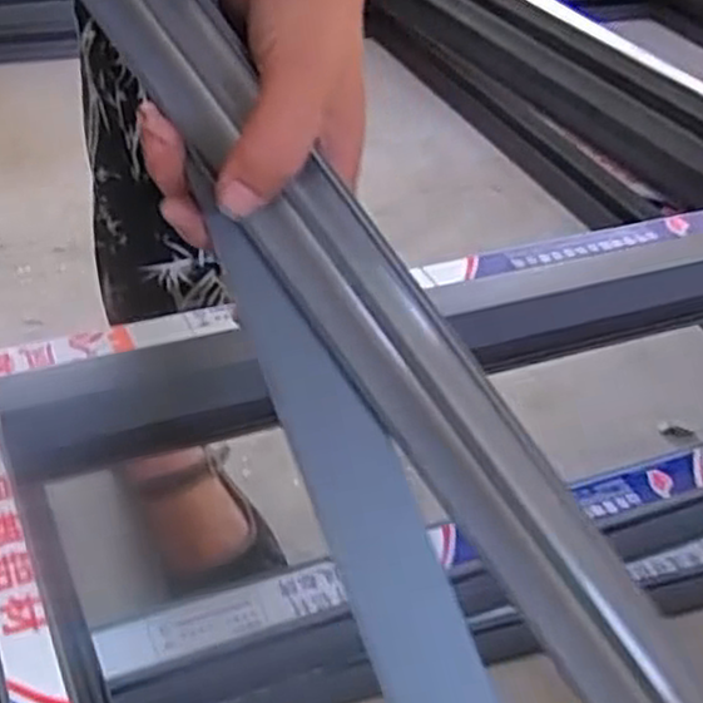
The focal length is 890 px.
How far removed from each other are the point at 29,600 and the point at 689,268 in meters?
0.926

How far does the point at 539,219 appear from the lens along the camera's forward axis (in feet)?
4.123

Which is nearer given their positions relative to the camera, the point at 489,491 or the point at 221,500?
the point at 489,491

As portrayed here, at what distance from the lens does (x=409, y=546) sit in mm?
333

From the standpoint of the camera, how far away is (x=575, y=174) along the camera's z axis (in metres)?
1.235

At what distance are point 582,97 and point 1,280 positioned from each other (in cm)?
78.7

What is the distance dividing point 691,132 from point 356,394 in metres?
0.905

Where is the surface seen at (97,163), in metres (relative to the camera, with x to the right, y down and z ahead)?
(-0.168, -0.125, 0.567)

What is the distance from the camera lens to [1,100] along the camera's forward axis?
111.2 centimetres

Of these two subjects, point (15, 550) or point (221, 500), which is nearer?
point (15, 550)

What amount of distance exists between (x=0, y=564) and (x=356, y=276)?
0.656ft

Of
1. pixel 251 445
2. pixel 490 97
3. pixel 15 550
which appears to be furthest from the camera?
pixel 490 97

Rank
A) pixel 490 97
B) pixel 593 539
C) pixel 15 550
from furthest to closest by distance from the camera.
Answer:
pixel 490 97 > pixel 15 550 > pixel 593 539

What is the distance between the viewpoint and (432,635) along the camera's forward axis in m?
0.331

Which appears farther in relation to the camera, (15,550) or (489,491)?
(15,550)

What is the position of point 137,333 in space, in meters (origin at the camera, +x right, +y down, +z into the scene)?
(-0.124, -0.010, 0.503)

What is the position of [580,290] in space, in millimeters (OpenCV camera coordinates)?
(273, -79, 1172)

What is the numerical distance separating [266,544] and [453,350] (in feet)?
1.377

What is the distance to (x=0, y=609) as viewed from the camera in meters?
0.359

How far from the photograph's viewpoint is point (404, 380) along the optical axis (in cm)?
33.6

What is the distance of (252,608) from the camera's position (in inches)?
21.06

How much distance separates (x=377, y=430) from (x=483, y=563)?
0.195 feet

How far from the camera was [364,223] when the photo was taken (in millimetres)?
323
